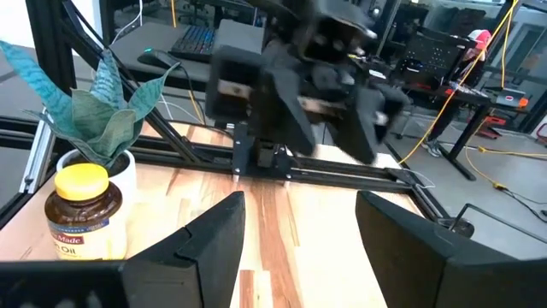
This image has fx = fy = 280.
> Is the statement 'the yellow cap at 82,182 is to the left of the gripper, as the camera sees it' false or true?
true
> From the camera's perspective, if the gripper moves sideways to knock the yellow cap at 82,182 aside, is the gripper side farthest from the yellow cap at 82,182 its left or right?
right
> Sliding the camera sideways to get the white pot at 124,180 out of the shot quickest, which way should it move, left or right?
right
